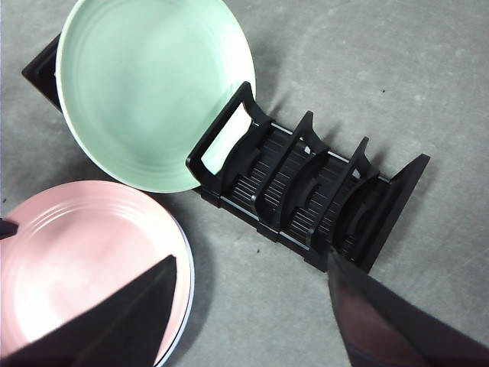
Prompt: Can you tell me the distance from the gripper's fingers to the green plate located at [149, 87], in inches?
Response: 10.3 in in a straight line.

